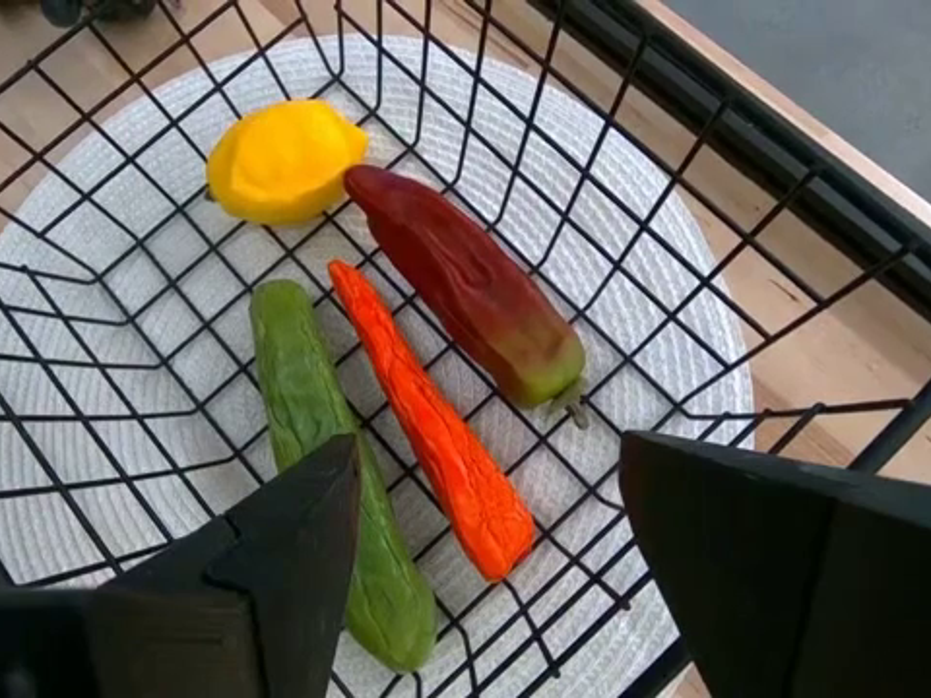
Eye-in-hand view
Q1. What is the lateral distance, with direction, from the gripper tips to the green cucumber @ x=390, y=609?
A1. About 2.7 centimetres to the left.

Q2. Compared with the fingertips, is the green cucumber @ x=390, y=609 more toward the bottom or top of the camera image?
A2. The green cucumber @ x=390, y=609 is closer to the bottom edge than the fingertips.

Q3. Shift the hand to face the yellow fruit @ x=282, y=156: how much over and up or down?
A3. Jog 7.7 centimetres to the left and 3.9 centimetres up.

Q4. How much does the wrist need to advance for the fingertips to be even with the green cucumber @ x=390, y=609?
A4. About 8.0 centimetres.

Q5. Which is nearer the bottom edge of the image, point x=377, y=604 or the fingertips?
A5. Point x=377, y=604 is closer to the bottom edge than the fingertips.

